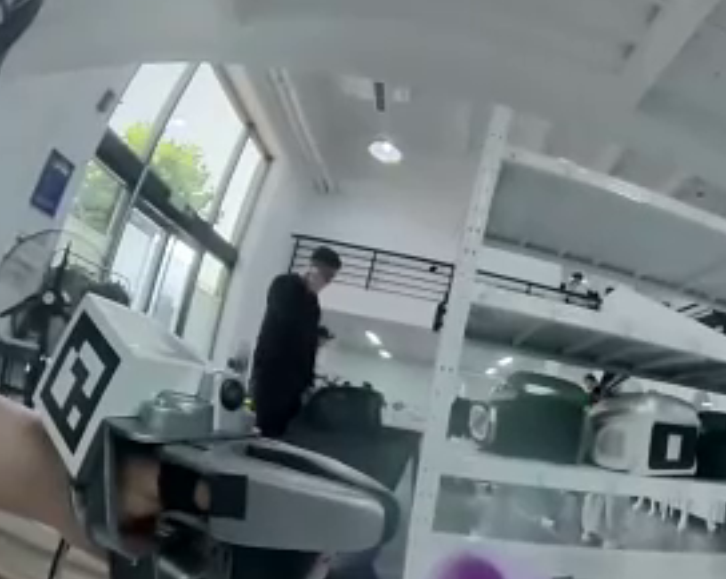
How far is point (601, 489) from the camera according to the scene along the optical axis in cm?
79.7

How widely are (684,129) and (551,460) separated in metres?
1.767

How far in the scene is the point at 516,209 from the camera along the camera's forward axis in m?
1.314

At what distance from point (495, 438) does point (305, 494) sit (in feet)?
3.261

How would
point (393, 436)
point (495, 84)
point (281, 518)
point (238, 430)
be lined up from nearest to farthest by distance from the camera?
point (281, 518), point (238, 430), point (393, 436), point (495, 84)

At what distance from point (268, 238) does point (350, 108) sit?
2.322 metres

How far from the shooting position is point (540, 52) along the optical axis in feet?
5.811

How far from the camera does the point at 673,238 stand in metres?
1.076

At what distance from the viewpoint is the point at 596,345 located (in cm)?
113.3

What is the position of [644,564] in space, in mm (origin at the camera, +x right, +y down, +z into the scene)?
(942, 1009, 995)

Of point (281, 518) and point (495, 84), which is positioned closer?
point (281, 518)

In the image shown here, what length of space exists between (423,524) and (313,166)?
22.547 feet

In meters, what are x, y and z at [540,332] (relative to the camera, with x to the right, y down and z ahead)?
(0.526, 0.120, 1.152)

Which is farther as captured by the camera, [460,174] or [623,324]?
[460,174]

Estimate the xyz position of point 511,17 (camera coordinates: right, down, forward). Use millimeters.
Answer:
(545, -1275, 1682)

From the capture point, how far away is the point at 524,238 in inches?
59.88

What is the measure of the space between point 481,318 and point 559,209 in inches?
17.62

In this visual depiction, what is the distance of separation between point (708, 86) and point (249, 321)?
6.269 metres

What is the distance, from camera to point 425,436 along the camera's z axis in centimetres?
90.7

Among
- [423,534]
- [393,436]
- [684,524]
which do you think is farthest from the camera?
[684,524]

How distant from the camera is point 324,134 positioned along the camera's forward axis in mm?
6526

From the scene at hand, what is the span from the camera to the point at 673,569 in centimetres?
90.8

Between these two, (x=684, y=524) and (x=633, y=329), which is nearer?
(x=633, y=329)
